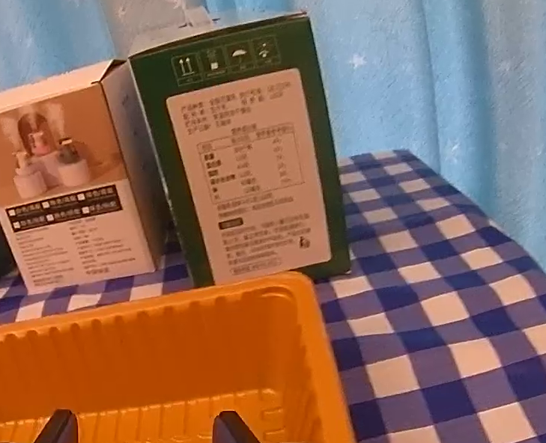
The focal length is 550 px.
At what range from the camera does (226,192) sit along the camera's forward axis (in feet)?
1.329

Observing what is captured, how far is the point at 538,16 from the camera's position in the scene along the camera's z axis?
621 millimetres

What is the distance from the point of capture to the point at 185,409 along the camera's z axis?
0.332 m

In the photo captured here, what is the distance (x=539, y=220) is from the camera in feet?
2.451

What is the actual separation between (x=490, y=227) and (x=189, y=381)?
0.301 meters

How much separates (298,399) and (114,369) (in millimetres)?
120

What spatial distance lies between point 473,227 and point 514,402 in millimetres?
206

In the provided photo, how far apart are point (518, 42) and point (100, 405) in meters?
0.637

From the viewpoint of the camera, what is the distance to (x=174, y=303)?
1.058ft

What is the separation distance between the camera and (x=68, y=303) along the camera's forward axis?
0.477 meters

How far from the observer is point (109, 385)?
331 mm

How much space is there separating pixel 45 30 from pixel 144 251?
0.442 meters

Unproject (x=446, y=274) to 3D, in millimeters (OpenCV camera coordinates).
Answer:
(138, 38, 426)

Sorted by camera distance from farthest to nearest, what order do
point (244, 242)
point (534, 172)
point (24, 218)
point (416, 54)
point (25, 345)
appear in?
point (534, 172) > point (416, 54) > point (24, 218) > point (244, 242) > point (25, 345)

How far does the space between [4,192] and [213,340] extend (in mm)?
269

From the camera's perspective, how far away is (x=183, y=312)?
323mm

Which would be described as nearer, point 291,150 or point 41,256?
point 291,150

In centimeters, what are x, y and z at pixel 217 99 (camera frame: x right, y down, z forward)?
(-3.6, -8.4, 37.8)

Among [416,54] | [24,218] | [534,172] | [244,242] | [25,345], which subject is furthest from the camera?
[534,172]

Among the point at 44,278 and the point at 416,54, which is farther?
the point at 416,54

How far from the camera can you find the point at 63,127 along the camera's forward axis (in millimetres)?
448

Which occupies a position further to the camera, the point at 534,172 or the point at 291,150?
the point at 534,172

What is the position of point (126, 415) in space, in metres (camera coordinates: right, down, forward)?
(-0.090, 0.123, 0.331)
